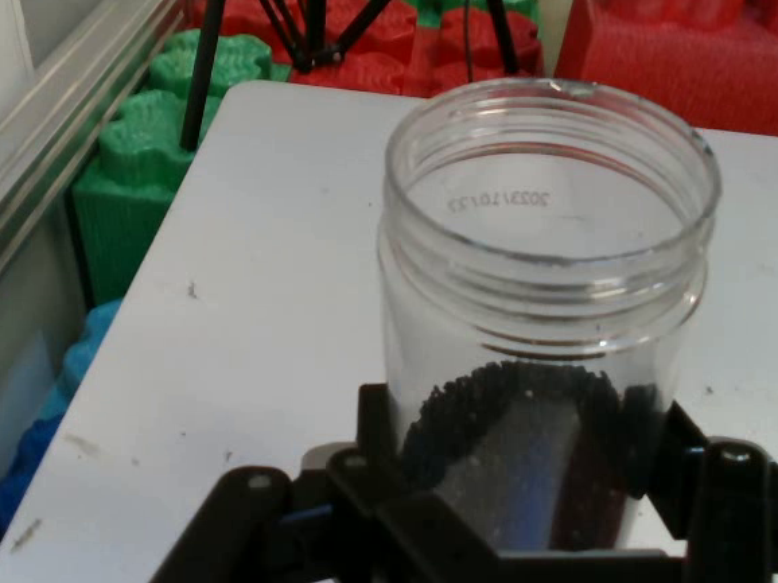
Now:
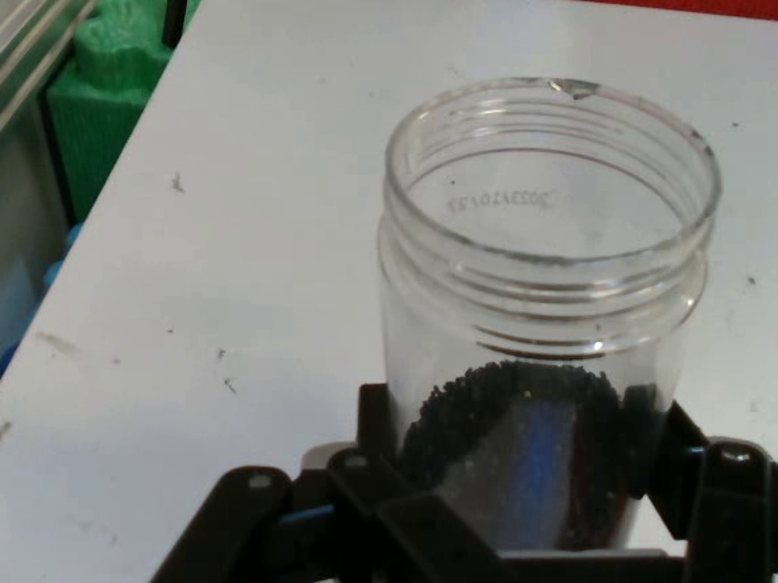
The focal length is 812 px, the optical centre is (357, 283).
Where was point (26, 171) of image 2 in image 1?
[48, 255]
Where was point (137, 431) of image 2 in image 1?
[153, 528]
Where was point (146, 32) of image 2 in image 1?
[165, 135]
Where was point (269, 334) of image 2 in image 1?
[272, 436]
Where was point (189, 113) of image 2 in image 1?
[204, 222]
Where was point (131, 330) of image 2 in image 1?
[148, 432]
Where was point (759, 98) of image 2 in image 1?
[726, 210]
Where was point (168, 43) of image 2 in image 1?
[187, 146]
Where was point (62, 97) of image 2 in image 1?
[86, 192]
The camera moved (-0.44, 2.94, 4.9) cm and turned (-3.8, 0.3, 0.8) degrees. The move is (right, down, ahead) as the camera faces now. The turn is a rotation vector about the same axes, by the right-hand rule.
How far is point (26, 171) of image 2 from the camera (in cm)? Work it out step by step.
Same point in image 1: (48, 255)
Lens distortion: small
Without the rotation = (48, 255) rotated by (3.8, -0.3, -0.8) degrees = (41, 205)
Disparity in y = 205 − 171 = 34 px
Pixels from centre = 205 − 283 = -78 px
Depth = (focal length × move down − pixels from centre × move ahead) ÷ disparity = (812 × 2.94 − (-78) × 4.9) ÷ 34 = (2387.28 − (-382.2)) ÷ 34 = 2769.48 ÷ 34 = 81.5 cm
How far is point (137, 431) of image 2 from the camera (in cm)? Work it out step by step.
Same point in image 1: (153, 528)
Lens distortion: small
Without the rotation = (153, 528) rotated by (3.8, -0.3, -0.8) degrees = (155, 473)
Disparity in y = 473 − 431 = 42 px
Pixels from centre = 473 − 283 = 190 px
Depth = (focal length × move down − pixels from centre × move ahead) ÷ disparity = (812 × 2.94 − 190 × 4.9) ÷ 42 = (2387.28 − 931) ÷ 42 = 1456.28 ÷ 42 = 34.7 cm
